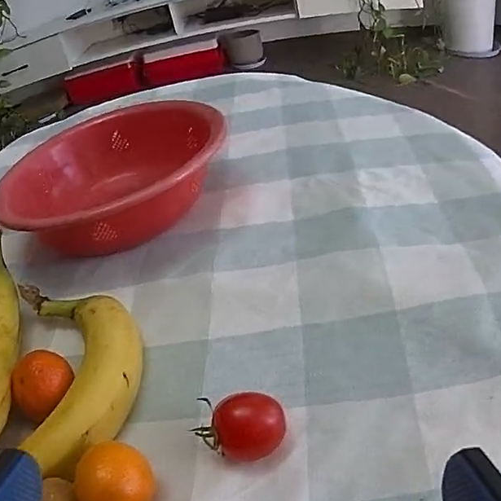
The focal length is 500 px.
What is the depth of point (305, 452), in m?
0.222
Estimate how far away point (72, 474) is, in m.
0.224
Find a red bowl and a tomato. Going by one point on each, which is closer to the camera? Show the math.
Red bowl: pixel (100, 188), depth ≈ 43.8 cm
Tomato: pixel (249, 428), depth ≈ 21.2 cm
Compare the depths: 21.2 < 43.8
Answer: tomato
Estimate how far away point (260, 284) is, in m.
0.307
